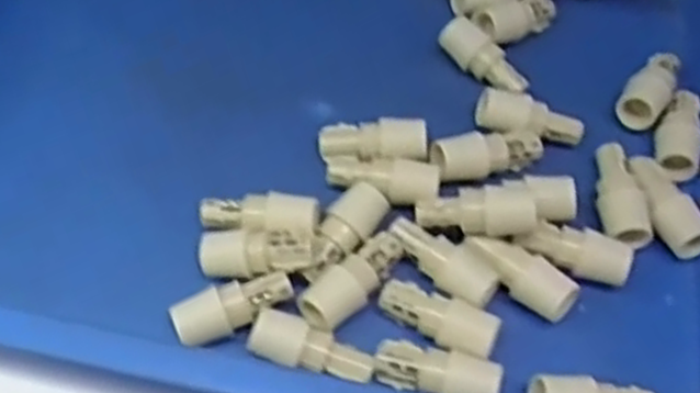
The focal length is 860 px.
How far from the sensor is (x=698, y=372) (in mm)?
390

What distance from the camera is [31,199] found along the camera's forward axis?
1.434 ft

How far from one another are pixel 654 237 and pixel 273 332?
0.19 metres

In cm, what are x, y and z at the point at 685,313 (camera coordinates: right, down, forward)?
(15.6, 5.4, 41.3)

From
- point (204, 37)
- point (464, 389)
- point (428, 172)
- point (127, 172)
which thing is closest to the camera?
point (464, 389)

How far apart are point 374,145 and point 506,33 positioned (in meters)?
0.11

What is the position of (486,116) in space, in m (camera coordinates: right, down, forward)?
(0.070, -0.041, 0.444)

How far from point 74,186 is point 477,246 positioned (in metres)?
0.21

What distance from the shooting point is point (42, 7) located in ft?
1.53

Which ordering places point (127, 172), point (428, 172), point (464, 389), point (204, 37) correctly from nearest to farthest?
point (464, 389)
point (428, 172)
point (127, 172)
point (204, 37)

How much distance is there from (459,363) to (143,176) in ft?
0.65

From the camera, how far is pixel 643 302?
419 millimetres

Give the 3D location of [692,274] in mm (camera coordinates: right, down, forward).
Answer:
(163, 37, 422)

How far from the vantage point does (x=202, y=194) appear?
0.45 meters

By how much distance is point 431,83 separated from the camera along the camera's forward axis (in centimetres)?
47.9

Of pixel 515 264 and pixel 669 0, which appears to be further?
pixel 669 0

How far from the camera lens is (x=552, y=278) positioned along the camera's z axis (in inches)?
15.50

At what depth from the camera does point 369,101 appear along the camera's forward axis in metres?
0.48

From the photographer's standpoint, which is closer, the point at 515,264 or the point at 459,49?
the point at 515,264

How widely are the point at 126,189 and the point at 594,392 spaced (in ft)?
0.82

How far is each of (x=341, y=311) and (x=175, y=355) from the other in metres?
0.07

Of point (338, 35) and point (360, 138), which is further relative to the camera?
point (338, 35)

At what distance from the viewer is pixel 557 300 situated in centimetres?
38.8
